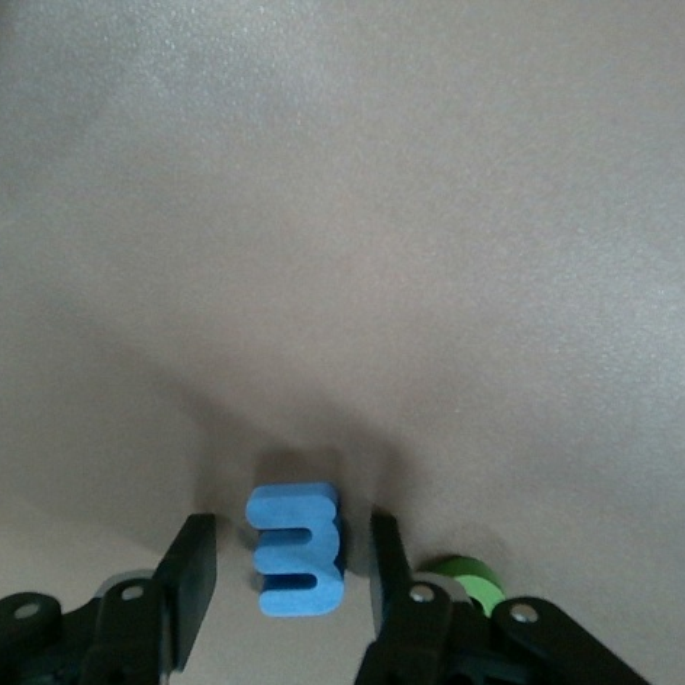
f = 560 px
width across the blue letter at (292, 549) (cm) ... 2.4
the blue letter at (292, 549) length estimate (cm) ... 3.7
the blue letter at (292, 549) distance from lens (cm) ... 14.8
